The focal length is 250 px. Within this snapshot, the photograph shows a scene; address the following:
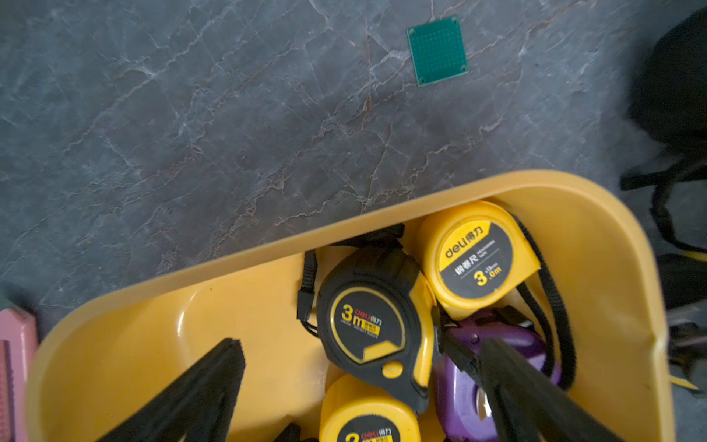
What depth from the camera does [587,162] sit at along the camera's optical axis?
0.148 metres

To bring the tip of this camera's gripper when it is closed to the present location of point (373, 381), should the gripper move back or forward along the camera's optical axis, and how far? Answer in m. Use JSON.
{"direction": "forward", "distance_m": 0.022}

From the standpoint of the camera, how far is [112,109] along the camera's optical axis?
140 mm

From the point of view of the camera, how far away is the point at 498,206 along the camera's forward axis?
123mm

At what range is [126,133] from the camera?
5.57 inches

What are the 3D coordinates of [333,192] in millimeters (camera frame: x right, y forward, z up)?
(-13, 148, 13)

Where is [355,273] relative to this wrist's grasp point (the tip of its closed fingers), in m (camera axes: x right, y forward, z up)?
(0.000, 0.021, 0.025)

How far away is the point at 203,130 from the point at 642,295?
0.220 metres

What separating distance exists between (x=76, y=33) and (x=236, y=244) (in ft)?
0.448

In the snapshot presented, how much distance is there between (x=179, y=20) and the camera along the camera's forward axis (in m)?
0.135

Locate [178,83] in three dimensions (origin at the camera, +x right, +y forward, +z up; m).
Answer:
(-0.100, 0.139, 0.070)

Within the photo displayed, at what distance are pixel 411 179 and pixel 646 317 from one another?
113mm

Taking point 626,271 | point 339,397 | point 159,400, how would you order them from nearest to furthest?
point 159,400
point 626,271
point 339,397

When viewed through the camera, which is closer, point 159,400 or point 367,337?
point 159,400

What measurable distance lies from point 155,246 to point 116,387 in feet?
0.222

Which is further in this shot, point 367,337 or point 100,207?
point 100,207

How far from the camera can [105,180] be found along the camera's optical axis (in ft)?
0.474

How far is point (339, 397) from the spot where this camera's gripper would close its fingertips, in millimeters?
62

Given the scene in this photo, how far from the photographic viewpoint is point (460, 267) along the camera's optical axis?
0.124 metres

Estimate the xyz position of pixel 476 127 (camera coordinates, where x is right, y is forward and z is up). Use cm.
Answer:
(7.1, 14.5, 4.8)

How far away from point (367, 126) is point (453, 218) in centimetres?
6.9

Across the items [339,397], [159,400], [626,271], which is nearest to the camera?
[159,400]

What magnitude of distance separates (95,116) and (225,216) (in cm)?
8.9

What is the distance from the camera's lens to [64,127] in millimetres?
141

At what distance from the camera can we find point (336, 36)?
0.452ft

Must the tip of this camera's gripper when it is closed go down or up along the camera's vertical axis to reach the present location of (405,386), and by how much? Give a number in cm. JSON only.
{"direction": "down", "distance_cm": 2.3}
